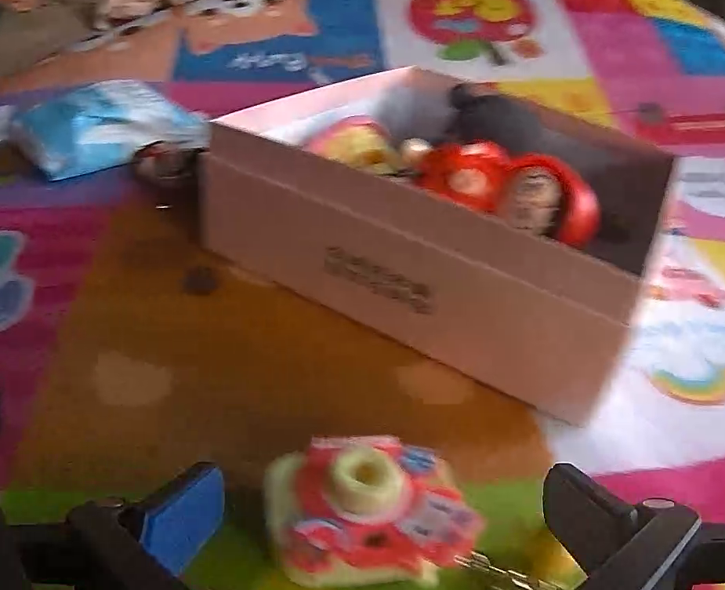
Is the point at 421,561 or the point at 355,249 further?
the point at 355,249

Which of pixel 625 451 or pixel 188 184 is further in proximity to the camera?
pixel 188 184

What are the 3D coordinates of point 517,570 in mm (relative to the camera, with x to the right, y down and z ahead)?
(48, 85, 162)

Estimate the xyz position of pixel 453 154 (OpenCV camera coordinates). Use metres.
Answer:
(0.041, -0.065, 0.262)

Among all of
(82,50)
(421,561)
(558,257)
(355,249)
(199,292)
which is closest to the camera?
(421,561)

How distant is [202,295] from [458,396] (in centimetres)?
12.4

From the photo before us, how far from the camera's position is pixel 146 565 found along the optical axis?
71 millimetres

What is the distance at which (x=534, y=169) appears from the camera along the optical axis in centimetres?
25.3

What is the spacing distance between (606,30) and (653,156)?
28.8 cm

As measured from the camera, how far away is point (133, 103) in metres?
0.36

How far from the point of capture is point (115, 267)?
274 millimetres

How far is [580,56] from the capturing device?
20.22 inches

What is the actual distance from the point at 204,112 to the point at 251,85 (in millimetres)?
53

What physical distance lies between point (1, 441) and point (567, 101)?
499 millimetres

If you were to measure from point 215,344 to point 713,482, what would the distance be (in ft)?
0.70

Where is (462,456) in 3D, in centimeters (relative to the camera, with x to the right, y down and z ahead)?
(3.5, 5.7, 20.1)

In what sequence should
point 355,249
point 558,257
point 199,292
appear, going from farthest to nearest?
point 199,292 → point 355,249 → point 558,257

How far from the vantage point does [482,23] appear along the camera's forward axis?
1.777 ft

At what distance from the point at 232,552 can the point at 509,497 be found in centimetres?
9.4

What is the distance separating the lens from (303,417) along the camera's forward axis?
20.9 cm

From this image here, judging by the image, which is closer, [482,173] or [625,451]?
[625,451]

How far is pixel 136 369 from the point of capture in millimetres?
218

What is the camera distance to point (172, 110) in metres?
0.38
